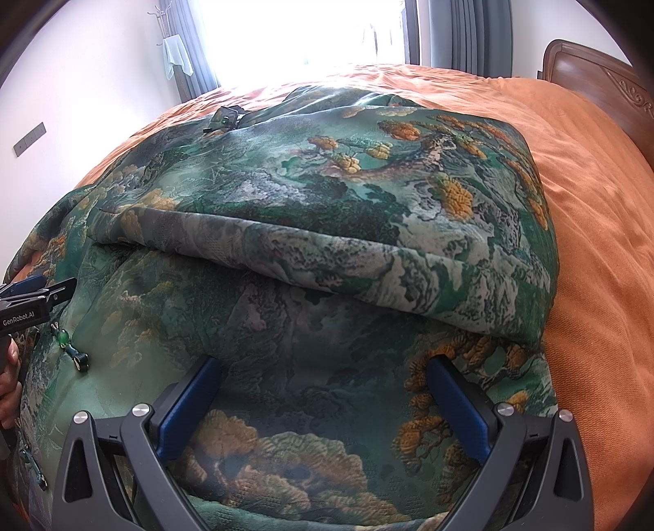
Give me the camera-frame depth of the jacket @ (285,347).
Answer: Looks like 3.9 inches.
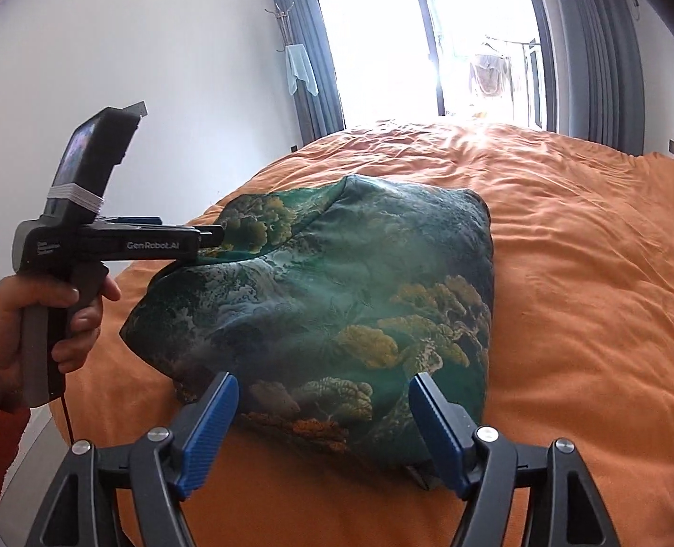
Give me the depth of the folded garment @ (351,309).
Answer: Looks like 7.6 inches.
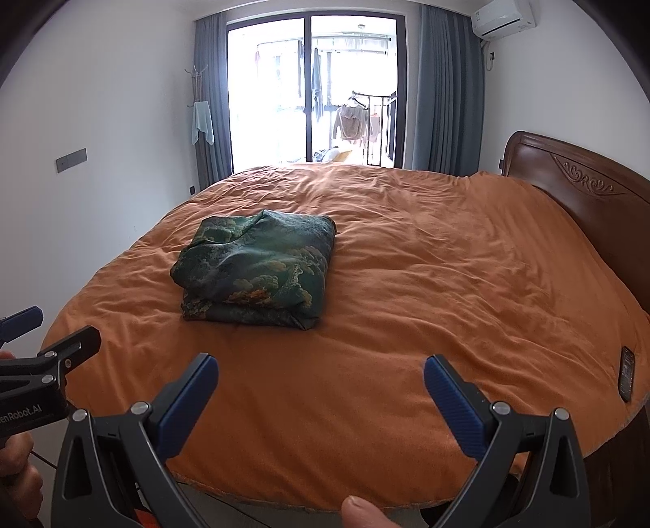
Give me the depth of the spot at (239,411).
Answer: Looks like 10.5 inches.
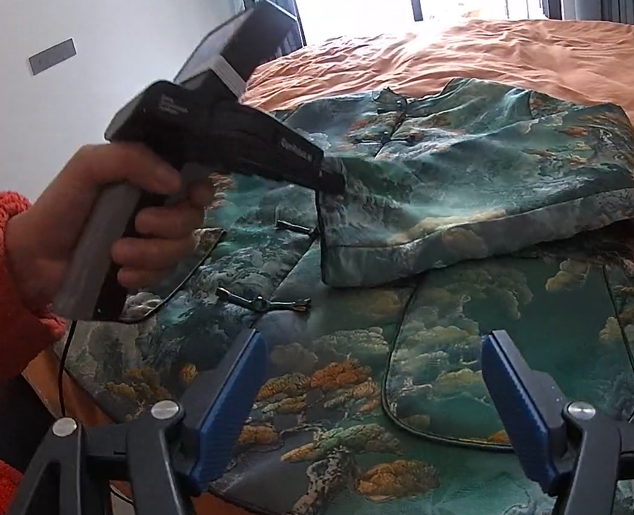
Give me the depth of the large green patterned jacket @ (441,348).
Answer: Looks like 7.5 inches.
